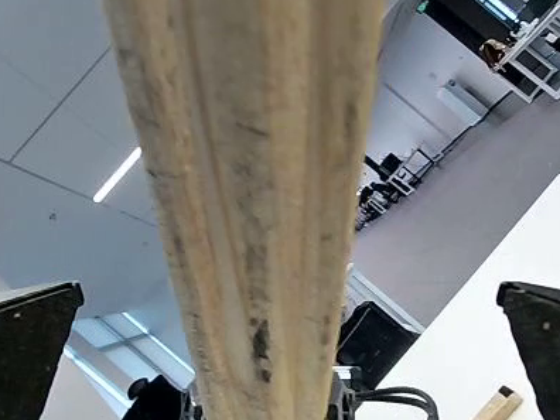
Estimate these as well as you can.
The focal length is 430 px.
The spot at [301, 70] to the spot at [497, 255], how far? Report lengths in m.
Approximately 0.730 m.

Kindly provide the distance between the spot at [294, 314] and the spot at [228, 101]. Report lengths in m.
Roughly 0.050 m.

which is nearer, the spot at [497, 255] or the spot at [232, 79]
Going with the spot at [232, 79].

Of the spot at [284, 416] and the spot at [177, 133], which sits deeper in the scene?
The spot at [284, 416] is further away.

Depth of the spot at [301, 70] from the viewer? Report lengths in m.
0.068 m.

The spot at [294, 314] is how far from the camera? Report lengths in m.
Roughly 0.097 m from the viewpoint.

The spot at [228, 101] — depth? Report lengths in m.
Around 0.071 m.

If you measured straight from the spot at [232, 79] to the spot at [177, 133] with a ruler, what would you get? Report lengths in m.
Looks like 0.014 m.

